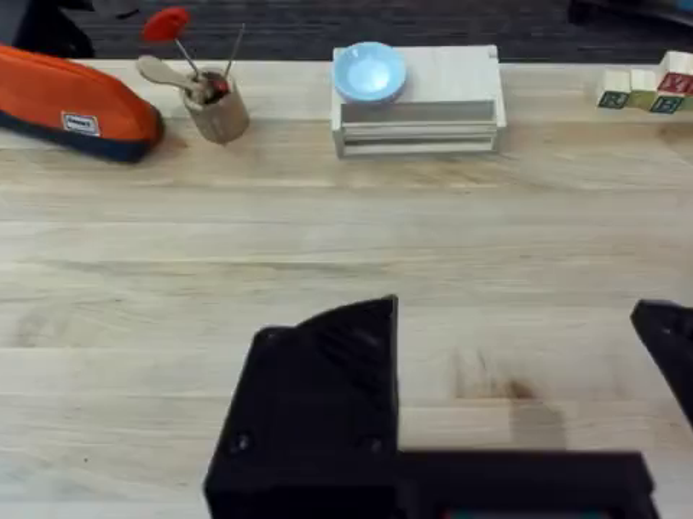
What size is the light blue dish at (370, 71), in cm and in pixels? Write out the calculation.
Real span ~ 7.9 cm
Edge pixels: (332, 72), (406, 72)
Span in pixels = 406 - 332 = 74 px
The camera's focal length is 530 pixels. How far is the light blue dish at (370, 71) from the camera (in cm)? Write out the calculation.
Depth = focal length * real span / span in pixels = 530 * 7.9 / 74 = 56.6 cm
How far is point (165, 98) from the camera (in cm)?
63.5
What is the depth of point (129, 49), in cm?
149.9
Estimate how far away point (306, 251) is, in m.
0.557
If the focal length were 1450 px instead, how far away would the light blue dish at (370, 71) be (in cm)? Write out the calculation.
Depth = focal length * real span / span in pixels = 1450 * 7.9 / 74 = 154.8 cm
